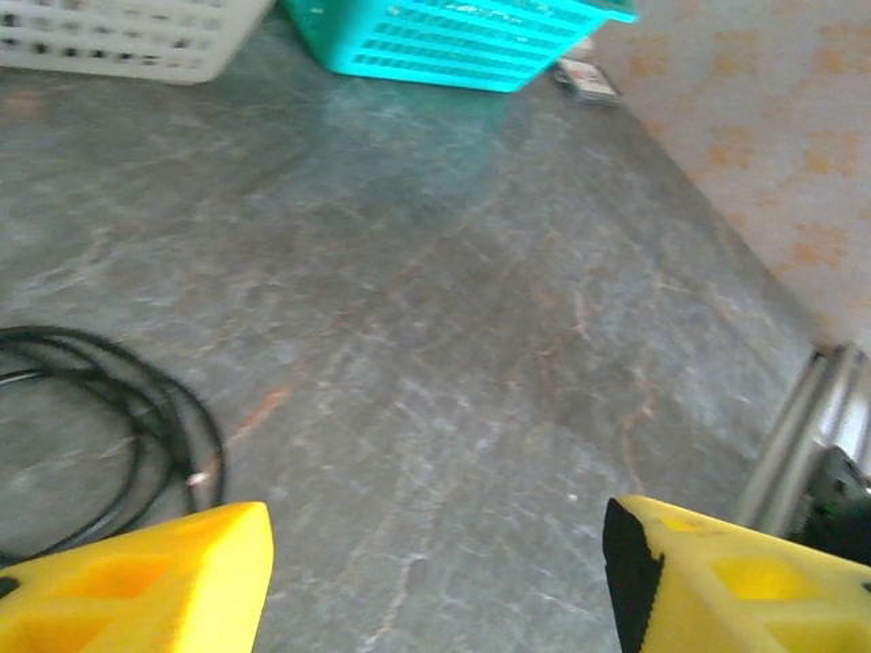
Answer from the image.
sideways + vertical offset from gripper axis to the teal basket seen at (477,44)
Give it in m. 0.026 metres right and 0.088 metres up
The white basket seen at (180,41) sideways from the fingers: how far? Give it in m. 0.117 metres left
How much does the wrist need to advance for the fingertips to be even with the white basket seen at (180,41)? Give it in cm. approximately 20.2 centimetres
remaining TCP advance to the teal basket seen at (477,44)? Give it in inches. approximately 13.4 inches
